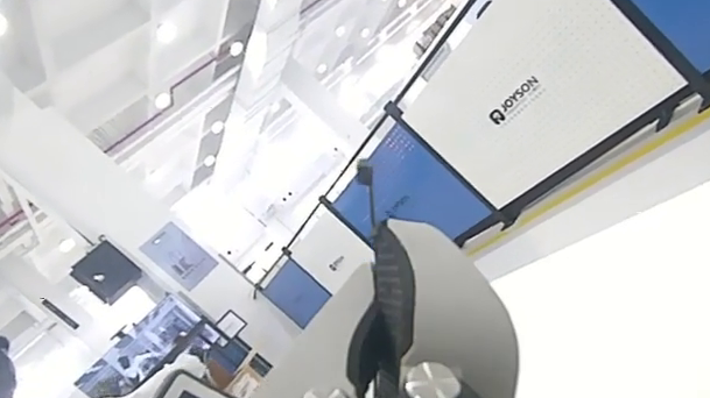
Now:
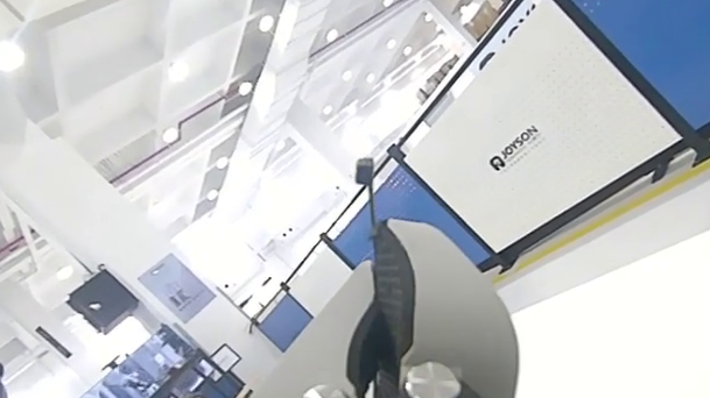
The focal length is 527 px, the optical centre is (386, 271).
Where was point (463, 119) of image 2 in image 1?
[461, 71]
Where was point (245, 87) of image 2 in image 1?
[236, 48]
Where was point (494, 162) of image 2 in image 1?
[494, 115]
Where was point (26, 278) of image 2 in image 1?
[28, 252]
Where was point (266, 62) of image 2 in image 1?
[256, 20]
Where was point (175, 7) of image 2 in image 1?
out of view
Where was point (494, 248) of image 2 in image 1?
[496, 205]
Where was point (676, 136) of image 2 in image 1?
[682, 81]
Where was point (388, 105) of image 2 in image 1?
[384, 60]
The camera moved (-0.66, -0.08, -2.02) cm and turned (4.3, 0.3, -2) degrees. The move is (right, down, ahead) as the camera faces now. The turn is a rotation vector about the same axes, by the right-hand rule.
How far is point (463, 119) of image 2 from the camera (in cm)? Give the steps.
Match in image 1: (461, 71)
Lens distortion: small
Corrected for the turn = (461, 71) rotated by (-4.3, -0.3, 2) degrees = (462, 118)
Shift in x = 462 - 463 = -1 px, too small to triangulate
Depth by eye ≈ 296.3 cm
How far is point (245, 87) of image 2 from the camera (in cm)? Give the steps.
Match in image 1: (236, 48)
Lens distortion: small
Corrected for the turn = (236, 48) rotated by (-4.3, -0.3, 2) degrees = (244, 88)
Shift in x = 244 - 245 = -1 px, too small to triangulate
Depth by eye ≈ 807.9 cm
